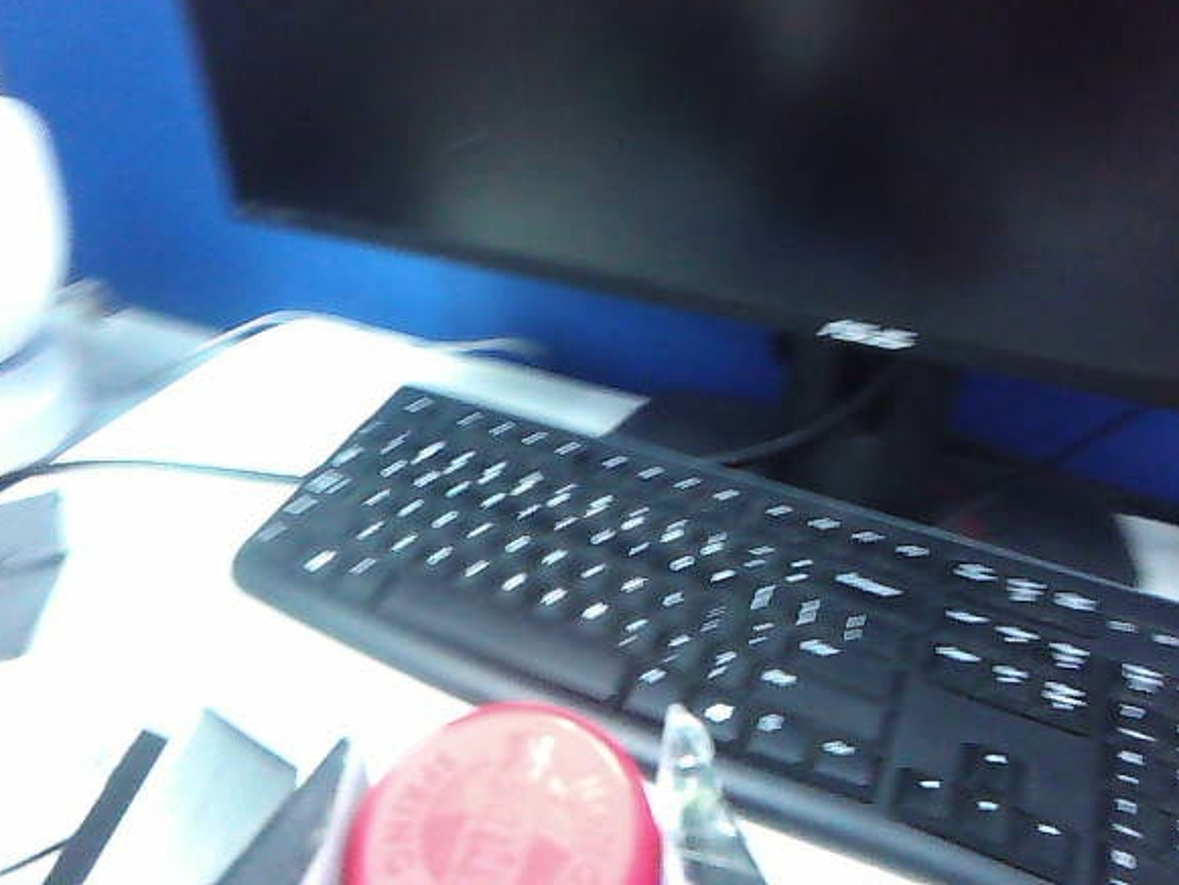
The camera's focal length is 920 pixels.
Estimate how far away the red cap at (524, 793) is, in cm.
8.8
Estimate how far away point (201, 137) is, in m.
0.627
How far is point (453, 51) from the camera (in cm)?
36.2
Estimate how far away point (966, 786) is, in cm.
32.3
